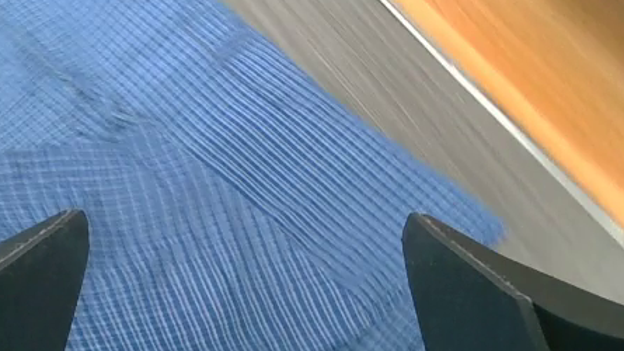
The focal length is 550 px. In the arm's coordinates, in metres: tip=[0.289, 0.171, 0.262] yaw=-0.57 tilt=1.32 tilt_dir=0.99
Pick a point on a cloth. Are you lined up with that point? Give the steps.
Cloth: pixel (16, 62)
Going straight down, the gripper lands at: (225, 340)
Offset right in the image ≈ -0.174 m
Offset up in the image ≈ 0.209 m
Image right, in the arm's axes = (cos(yaw), sin(yaw)) = (cos(-0.57), sin(-0.57)) = (0.842, -0.540)
Image up, in the arm's axes = (-sin(yaw), cos(yaw)) = (0.540, 0.842)
Move = offset right × image right + offset up × image up = -0.174 × (0.842, -0.540) + 0.209 × (0.540, 0.842) = (-0.034, 0.270) m
New position = tip + move = (0.289, 0.171) + (-0.034, 0.270) = (0.255, 0.441) m
Length of the move = √((-0.034)² + 0.270²) = 0.272 m
Lined up (within 0.02 m)? 0.272 ≥ 0.02, so no
